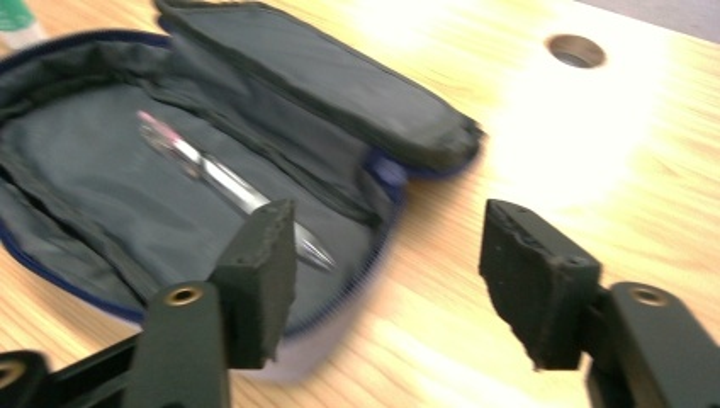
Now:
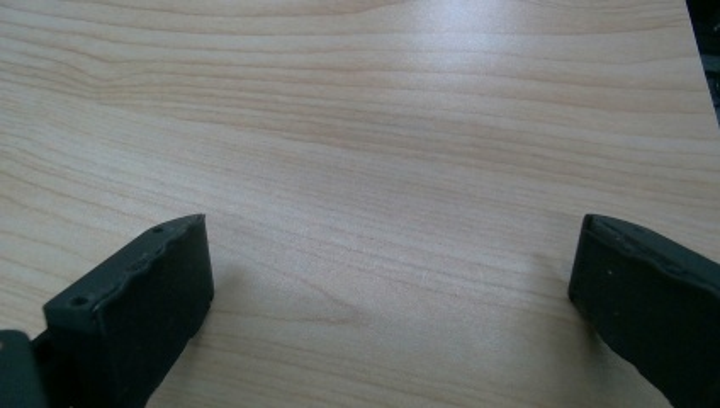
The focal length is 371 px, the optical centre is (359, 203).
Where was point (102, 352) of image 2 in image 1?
on the gripper
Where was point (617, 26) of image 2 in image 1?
out of view
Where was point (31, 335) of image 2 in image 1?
on the gripper
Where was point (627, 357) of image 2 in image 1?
on the gripper
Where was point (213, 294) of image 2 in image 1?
on the gripper
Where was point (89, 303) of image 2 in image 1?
on the gripper
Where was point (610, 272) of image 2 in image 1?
on the gripper
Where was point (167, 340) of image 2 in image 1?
on the gripper
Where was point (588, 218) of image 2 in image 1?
on the gripper
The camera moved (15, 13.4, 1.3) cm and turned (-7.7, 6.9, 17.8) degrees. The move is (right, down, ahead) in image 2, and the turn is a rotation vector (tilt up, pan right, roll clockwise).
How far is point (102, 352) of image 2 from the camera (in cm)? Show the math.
Same point in image 1: it moves with the camera, so can't triangulate
Estimated depth ≈ 5.4 cm
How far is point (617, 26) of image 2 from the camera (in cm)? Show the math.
Same point in image 1: out of view, so can't triangulate
Estimated depth ≈ 14.2 cm
